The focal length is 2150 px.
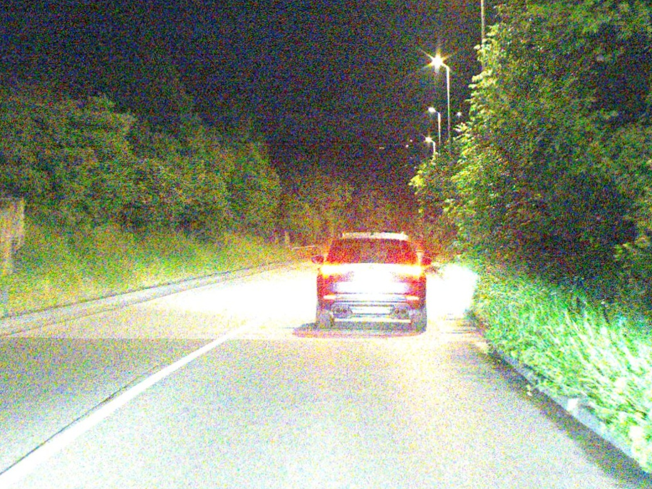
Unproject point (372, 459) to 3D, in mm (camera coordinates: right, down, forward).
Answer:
(316, 1453, 14590)

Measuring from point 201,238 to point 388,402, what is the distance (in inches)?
2046

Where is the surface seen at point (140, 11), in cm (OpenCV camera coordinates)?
(-644, -803, 7447)

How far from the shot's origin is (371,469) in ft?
45.9

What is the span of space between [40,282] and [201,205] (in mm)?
30528

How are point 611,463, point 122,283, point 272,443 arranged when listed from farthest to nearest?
point 122,283 > point 272,443 > point 611,463

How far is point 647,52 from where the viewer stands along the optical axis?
19.8 meters

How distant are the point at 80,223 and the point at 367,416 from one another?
3615 cm

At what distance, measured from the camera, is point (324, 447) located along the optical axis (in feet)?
50.7

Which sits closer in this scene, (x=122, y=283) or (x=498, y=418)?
(x=498, y=418)

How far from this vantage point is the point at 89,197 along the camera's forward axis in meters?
51.4

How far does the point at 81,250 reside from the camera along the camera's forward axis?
4563 cm

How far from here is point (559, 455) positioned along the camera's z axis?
15.0 m

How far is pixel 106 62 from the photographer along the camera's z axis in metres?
73.1

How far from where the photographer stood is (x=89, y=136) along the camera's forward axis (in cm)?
5169

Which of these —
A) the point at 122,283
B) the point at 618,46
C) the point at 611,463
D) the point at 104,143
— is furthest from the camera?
the point at 104,143

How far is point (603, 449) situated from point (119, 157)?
126 feet

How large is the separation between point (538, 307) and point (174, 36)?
51878 mm

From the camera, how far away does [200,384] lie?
21.7 meters

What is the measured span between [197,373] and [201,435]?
7.26 meters

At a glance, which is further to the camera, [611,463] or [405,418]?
[405,418]

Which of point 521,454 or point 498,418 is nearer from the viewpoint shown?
point 521,454

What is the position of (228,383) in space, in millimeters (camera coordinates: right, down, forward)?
(-994, 1409, 21825)
